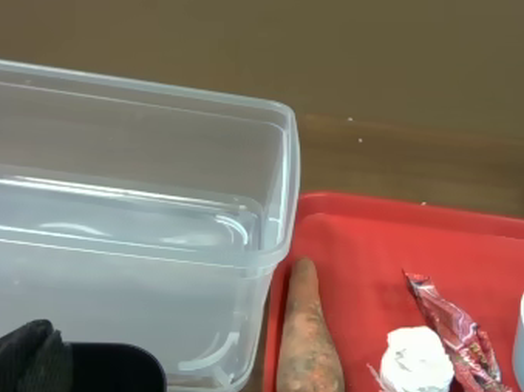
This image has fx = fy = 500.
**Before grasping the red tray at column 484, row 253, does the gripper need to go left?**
No.

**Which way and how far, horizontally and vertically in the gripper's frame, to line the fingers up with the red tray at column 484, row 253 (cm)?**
right by 15; down by 18

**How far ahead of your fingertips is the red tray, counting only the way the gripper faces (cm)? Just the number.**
28

